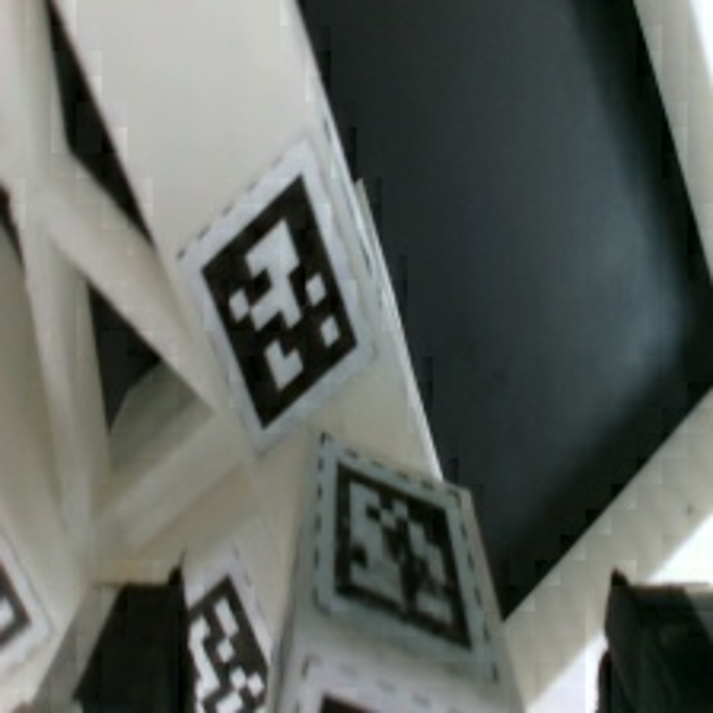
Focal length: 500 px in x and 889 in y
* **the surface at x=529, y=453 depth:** 22 centimetres.
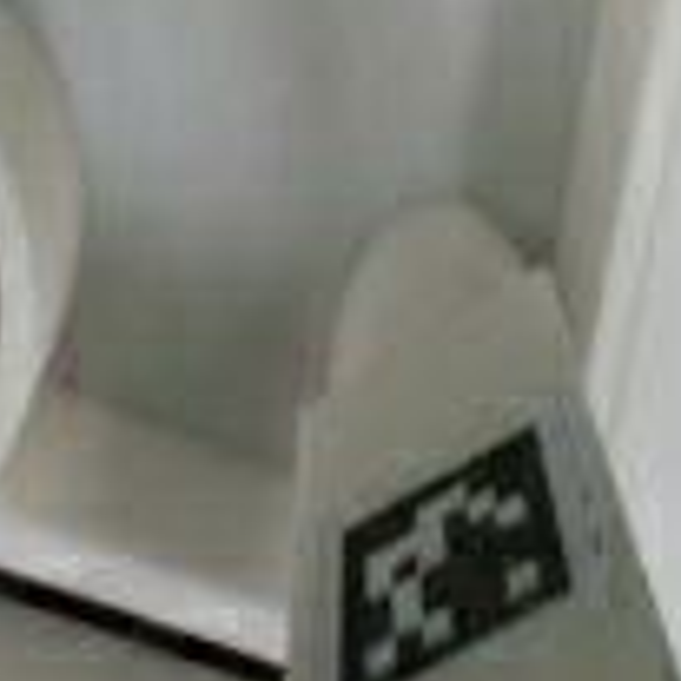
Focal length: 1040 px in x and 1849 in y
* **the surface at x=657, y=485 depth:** 12 centimetres.
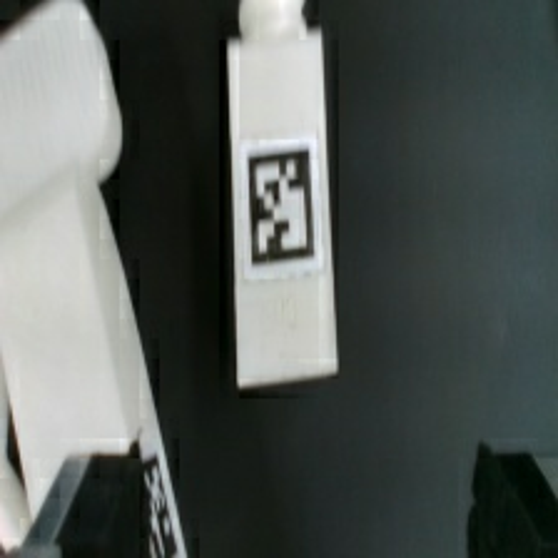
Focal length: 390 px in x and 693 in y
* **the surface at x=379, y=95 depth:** 16 centimetres.
